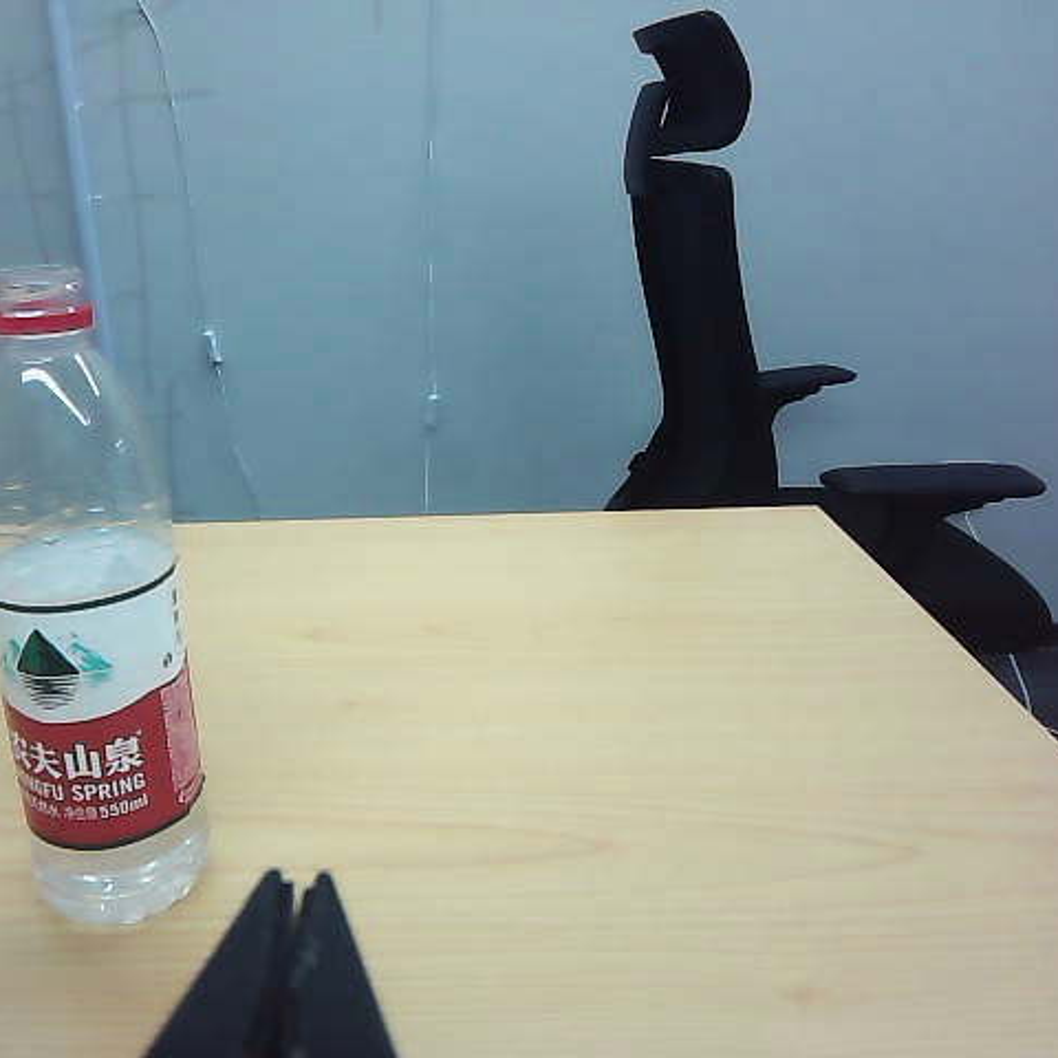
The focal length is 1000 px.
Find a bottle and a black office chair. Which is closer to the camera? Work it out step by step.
Bottle: at (87, 620), depth ≈ 30.9 cm
Black office chair: at (737, 355), depth ≈ 120.5 cm
Comparison: 30.9 < 120.5
Closer: bottle
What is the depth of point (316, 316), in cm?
186.7
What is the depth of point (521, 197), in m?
1.793
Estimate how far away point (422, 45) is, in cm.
172.7
